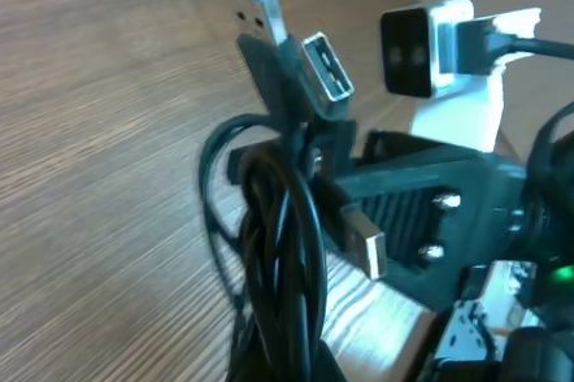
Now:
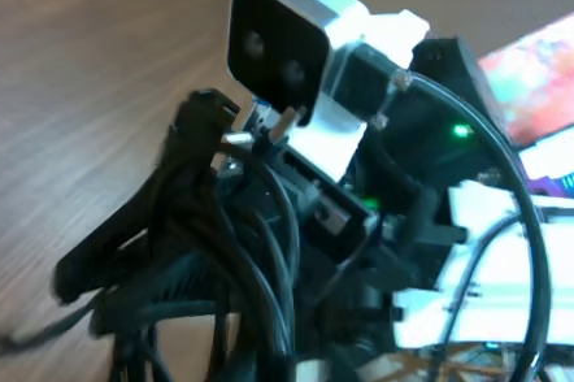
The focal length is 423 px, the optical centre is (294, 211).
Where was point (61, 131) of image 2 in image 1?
hidden
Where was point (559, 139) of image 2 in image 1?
out of view
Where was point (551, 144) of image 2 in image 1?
out of view
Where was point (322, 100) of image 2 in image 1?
moved
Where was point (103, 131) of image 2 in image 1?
hidden
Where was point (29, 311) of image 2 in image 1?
[217, 329]
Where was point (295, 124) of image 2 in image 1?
moved
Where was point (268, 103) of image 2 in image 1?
moved
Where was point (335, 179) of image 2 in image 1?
moved
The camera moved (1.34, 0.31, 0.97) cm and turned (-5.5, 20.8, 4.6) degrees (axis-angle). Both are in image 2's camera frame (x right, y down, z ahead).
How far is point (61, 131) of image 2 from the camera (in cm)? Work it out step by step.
In image 1: hidden, so can't triangulate
Depth by eye ≈ 34.7 cm
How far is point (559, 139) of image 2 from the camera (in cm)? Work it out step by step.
In image 1: out of view, so can't triangulate
Depth by eye ≈ 209.2 cm
